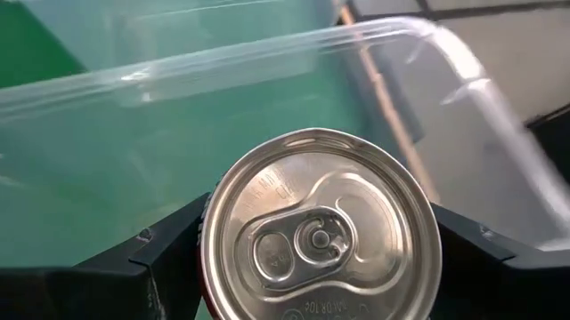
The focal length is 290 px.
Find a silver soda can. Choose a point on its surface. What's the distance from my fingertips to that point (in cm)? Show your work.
Where the fingertips would meet: at (312, 208), depth ≈ 10.9 cm
Silver soda can: at (321, 244), depth ≈ 7.2 cm
Ahead = object depth - fingertip depth = 7.2 - 10.9 = -3.7 cm
Right of the fingertips ≈ -0.1 cm
Down from the fingertips ≈ 0.3 cm
Total distance = sqrt(ahead^2 + right^2 + down^2) = sqrt((-3.7)^2 + (-0.1)^2 + 0.3^2) = 3.7 cm
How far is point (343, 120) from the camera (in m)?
0.318
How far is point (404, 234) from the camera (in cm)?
7.4
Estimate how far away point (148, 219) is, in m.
0.255
